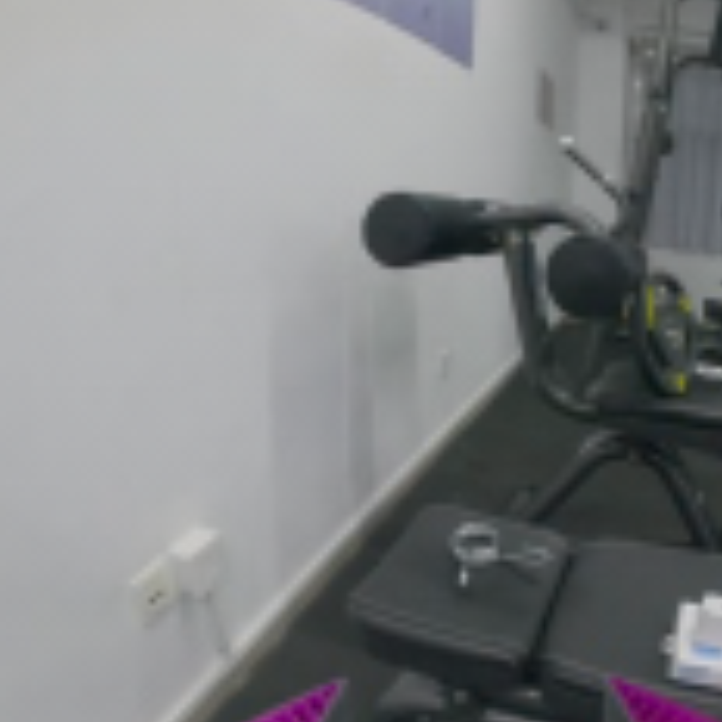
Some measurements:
Determine the distance from pixel column 476, row 177 to pixel column 507, row 140. Use m. Roughly is fine. Just the number. -> 0.4
Estimate the distance from the camera to pixel column 662, row 233. Use m. Roughly is fine. Just the number. -> 4.0
Give a pixel on a white wall socket, and its distance along the optical axis in m. -> column 177, row 588, 0.9 metres
